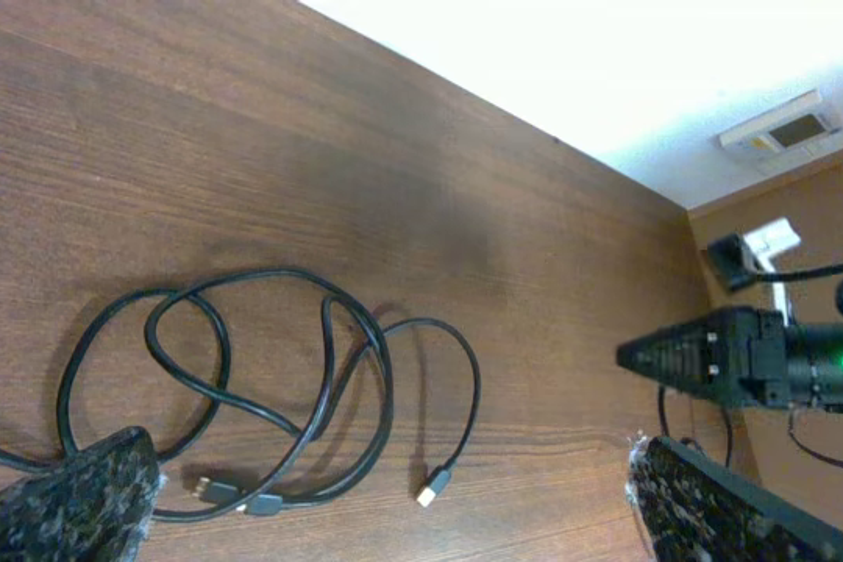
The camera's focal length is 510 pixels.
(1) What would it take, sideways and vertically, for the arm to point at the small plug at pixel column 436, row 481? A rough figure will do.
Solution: right by 2 cm / down by 24 cm
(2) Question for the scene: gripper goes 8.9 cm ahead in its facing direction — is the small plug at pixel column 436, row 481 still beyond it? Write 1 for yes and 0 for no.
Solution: 1
